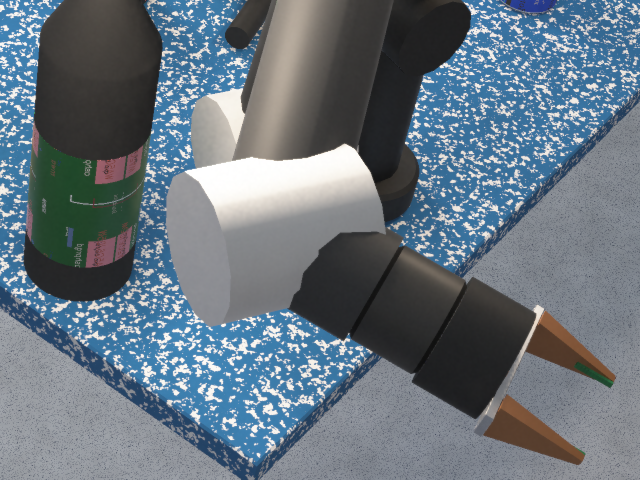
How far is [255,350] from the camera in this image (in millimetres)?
1389

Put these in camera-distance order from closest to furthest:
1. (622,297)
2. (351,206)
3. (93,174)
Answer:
(351,206)
(93,174)
(622,297)

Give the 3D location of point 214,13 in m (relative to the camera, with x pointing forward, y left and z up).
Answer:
(1.677, 0.101, 0.217)

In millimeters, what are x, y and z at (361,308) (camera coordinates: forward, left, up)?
(1033, -24, -40)

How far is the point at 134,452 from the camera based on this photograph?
2.26 m

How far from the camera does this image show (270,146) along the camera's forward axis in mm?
1057

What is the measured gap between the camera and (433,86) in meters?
1.66

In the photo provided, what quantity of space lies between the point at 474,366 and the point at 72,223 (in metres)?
0.42

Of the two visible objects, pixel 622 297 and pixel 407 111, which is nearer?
pixel 407 111

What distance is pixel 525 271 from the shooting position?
2.62 metres

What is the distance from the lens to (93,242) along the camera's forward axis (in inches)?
53.03

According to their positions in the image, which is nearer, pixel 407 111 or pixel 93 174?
pixel 93 174

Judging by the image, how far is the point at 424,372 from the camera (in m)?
1.04

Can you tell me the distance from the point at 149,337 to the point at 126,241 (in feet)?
0.26

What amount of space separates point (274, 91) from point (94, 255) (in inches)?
13.13

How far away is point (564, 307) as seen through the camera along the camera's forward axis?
8.452ft

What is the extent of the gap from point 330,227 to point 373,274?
0.123 feet

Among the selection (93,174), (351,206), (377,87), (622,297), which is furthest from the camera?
(622,297)

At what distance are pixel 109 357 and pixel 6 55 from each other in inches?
14.27

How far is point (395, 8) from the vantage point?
1.36m

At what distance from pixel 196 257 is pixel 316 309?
79 millimetres

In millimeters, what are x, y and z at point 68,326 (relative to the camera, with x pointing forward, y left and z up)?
(1374, 197, -68)

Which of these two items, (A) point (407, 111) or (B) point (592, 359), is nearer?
(B) point (592, 359)
